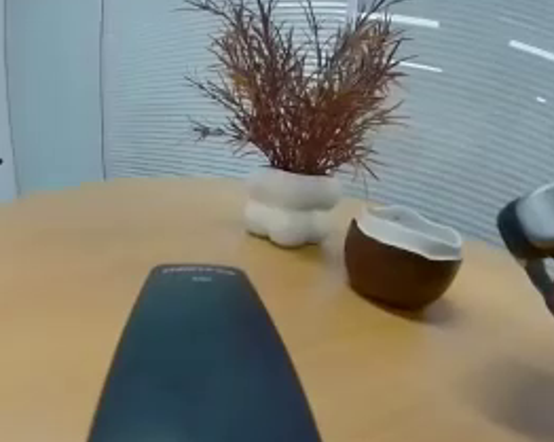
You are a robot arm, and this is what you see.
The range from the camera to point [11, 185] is 1950 millimetres.
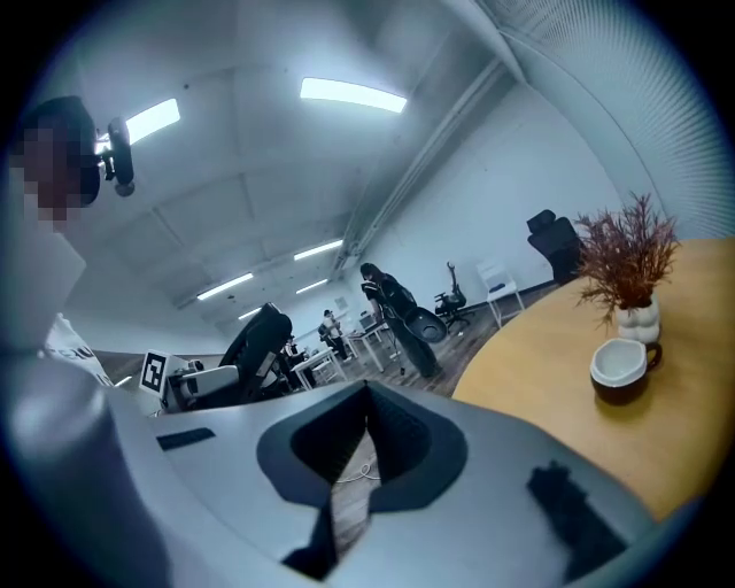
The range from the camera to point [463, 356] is 1926 millimetres.
